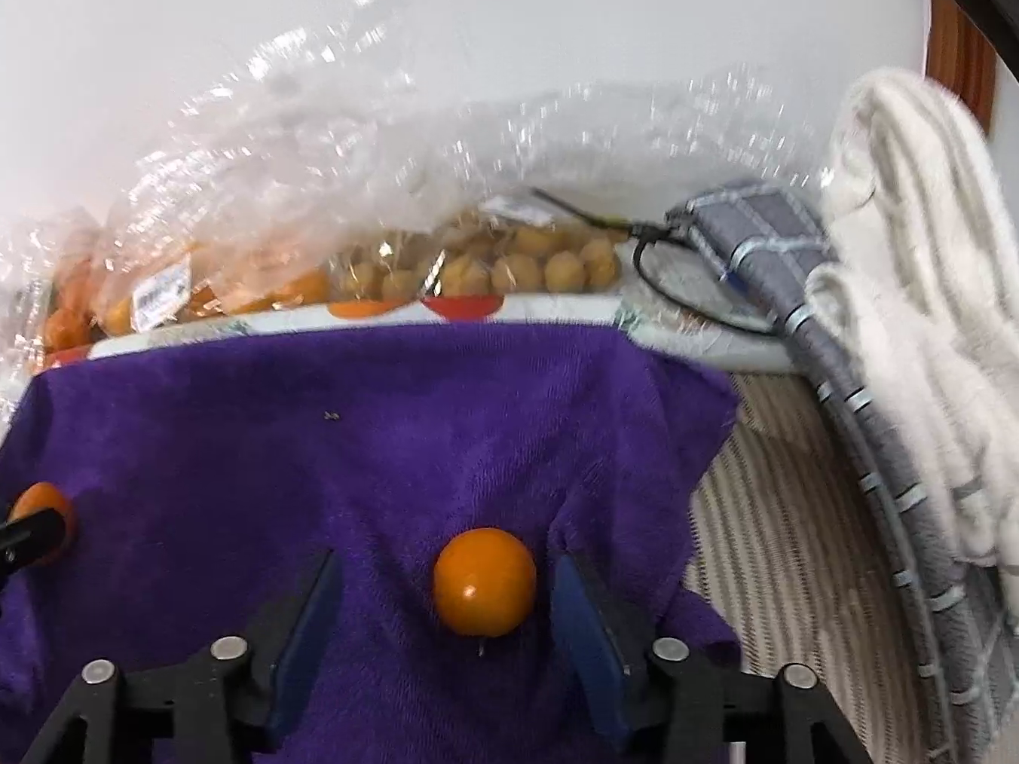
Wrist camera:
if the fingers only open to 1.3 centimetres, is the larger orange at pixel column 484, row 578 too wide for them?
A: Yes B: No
A
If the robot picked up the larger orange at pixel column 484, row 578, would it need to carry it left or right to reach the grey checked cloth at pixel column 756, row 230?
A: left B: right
B
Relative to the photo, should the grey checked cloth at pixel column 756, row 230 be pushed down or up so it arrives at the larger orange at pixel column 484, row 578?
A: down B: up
A
